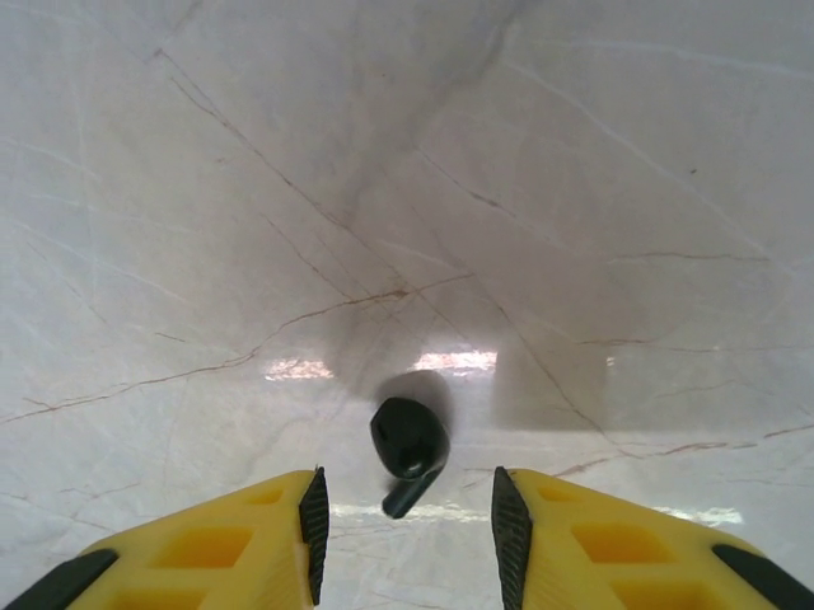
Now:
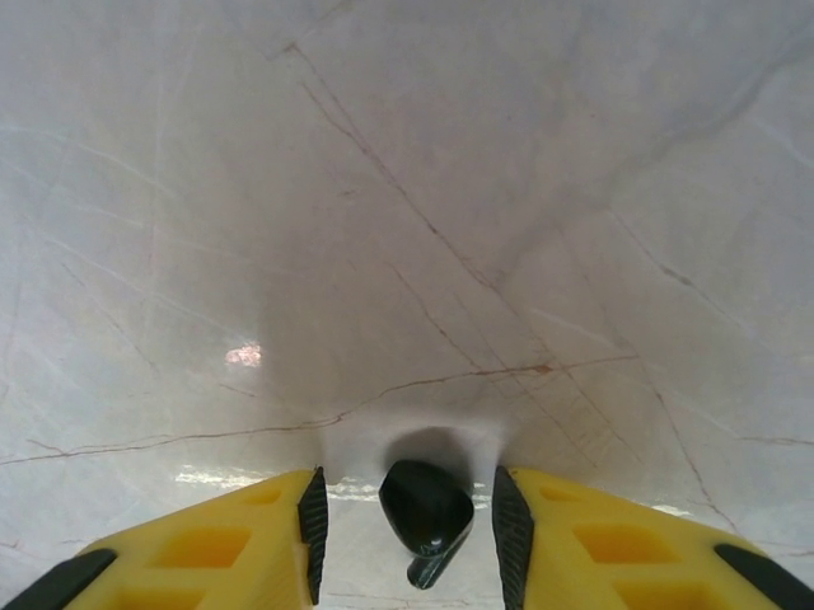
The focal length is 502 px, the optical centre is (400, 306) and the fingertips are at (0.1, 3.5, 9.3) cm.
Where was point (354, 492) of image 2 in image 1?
[277, 421]
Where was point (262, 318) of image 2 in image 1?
[177, 272]
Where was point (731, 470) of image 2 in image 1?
[582, 374]
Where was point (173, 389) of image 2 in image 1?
[123, 341]
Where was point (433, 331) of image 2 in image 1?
[307, 268]
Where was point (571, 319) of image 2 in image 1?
[411, 247]
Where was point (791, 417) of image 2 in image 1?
[617, 318]
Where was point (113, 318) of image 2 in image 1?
[70, 284]
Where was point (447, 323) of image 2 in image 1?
[316, 260]
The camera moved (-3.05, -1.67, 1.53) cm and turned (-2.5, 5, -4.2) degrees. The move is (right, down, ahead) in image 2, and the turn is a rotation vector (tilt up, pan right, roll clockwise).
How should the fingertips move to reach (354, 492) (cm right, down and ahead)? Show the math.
In image 1: (277, 421)
Lens distortion: small
Corrected for the turn = (277, 421) rotated by (2.5, -5, 4.2) degrees = (223, 390)
Disparity in x = 223 − 354 = -131 px
Pixels from centre = 223 − 400 = -177 px
Depth = (focal length × move right − pixels from centre × move ahead) ÷ disparity = (502 × (-3.05) − (-177) × 1.53) ÷ (-131) = (-1531.1 − (-270.81)) ÷ (-131) = -1260.29 ÷ (-131) = 9.6 cm
Right of the camera = (x − centre x) × depth ÷ focal length = (354 − 400) × 9.6 ÷ 502 = -0.9 cm
Down from the camera = (y − centre y) × depth ÷ focal length = (492 − 306) × 9.6 ÷ 502 = 3.6 cm
Offset = (right, down, depth) − fingertips = (-0.9, 3.6, 9.6) − (0.1, 3.5, 9.3) = (-1.0, 0.1, 0.3) cm
If I closed now, would that point be between the fingertips? yes
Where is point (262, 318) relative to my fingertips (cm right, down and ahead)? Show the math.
In image 1: (177, 272)
Lens distortion: small
Corrected for the turn = (177, 272) rotated by (2.5, -5, 4.2) degrees = (125, 229)
Disparity in x = 125 − 262 = -137 px
Pixels from centre = 125 − 400 = -275 px
Depth = (focal length × move right − pixels from centre × move ahead) ÷ disparity = (502 × (-3.05) − (-275) × 1.53) ÷ (-137) = (-1531.1 − (-420.75)) ÷ (-137) = -1110.35 ÷ (-137) = 8.1 cm
Right of the camera = (x − centre x) × depth ÷ focal length = (262 − 400) × 8.1 ÷ 502 = -2.2 cm
Down from the camera = (y − centre y) × depth ÷ focal length = (318 − 306) × 8.1 ÷ 502 = 0.2 cm
Offset = (right, down, depth) − fingertips = (-2.2, 0.2, 8.1) − (0.1, 3.5, 9.3) = (-2.3, -3.3, -1.2) cm
If I closed now, would that point be between the fingertips? no
